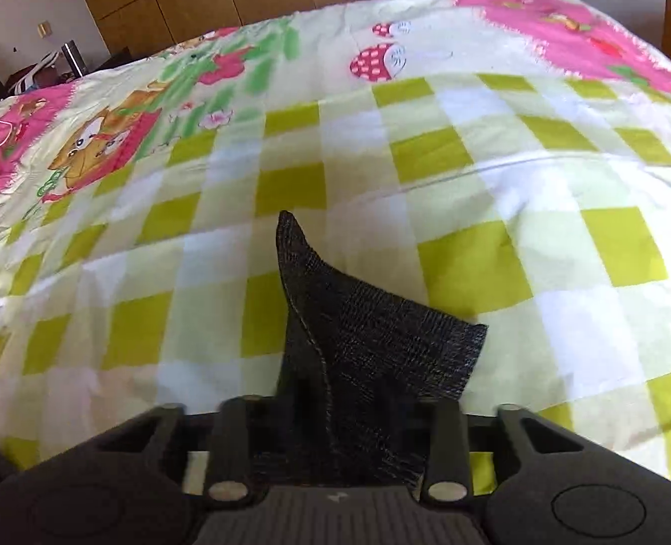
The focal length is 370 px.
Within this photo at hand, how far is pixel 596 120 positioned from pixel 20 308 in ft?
1.849

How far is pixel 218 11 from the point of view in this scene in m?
1.536

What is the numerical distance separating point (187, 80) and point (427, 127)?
1.532 feet

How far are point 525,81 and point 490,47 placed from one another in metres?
0.115

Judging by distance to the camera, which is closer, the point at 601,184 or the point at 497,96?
the point at 601,184

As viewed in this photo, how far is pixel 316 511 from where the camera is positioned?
0.165 feet

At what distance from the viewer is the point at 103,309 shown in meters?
0.237

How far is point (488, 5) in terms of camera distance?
1.797 feet

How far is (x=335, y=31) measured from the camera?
517 mm

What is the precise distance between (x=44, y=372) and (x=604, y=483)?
0.315m

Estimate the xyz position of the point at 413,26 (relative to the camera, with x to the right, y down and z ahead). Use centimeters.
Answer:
(11.6, -37.1, 46.3)

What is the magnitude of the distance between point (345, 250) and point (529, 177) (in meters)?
0.129

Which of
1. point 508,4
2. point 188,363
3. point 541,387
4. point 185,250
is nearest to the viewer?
point 541,387

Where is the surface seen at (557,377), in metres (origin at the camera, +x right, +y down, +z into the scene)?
(0.099, 0.045, 0.140)

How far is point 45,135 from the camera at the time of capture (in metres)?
0.655

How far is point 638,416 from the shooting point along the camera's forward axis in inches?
4.68

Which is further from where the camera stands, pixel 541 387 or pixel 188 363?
pixel 188 363

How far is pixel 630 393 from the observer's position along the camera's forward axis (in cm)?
12.6

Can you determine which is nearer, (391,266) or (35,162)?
(391,266)

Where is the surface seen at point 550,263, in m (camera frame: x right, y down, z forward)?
(0.113, -0.006, 0.174)

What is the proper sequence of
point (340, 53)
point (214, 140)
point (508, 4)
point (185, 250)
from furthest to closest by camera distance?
point (508, 4) → point (340, 53) → point (214, 140) → point (185, 250)

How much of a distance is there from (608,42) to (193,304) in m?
0.671

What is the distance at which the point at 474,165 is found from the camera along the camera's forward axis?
0.232 metres
